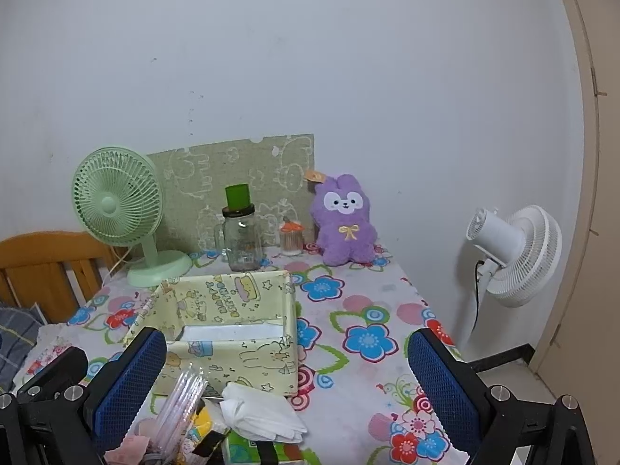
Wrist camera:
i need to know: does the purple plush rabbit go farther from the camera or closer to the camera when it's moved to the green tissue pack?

closer

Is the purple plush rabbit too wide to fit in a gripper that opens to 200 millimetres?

no

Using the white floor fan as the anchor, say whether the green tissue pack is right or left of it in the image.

left

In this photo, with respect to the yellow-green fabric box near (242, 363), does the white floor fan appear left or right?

right

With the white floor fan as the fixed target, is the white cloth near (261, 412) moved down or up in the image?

up

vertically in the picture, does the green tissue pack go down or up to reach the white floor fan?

up

